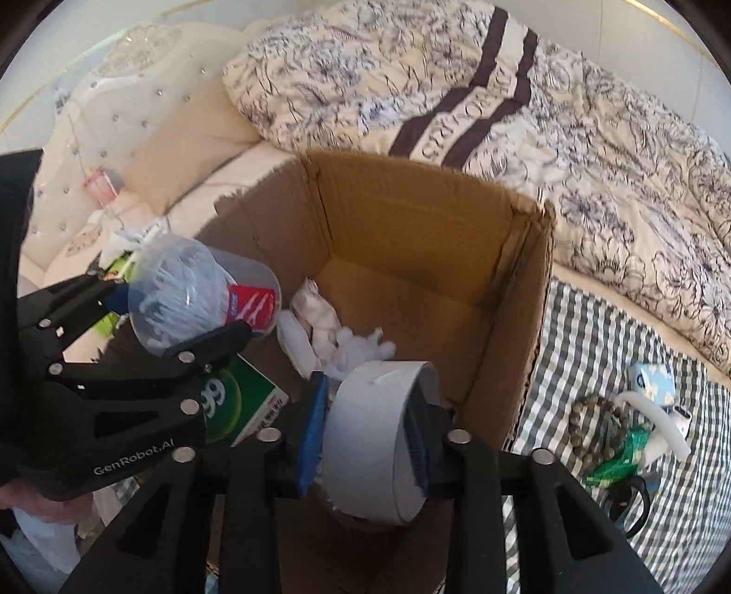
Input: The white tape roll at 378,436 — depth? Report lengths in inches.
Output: 3.6 inches.
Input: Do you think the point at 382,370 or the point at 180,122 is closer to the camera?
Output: The point at 382,370.
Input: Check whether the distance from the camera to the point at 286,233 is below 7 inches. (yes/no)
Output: No.
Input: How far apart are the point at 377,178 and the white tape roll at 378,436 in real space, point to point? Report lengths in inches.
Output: 8.0 inches.
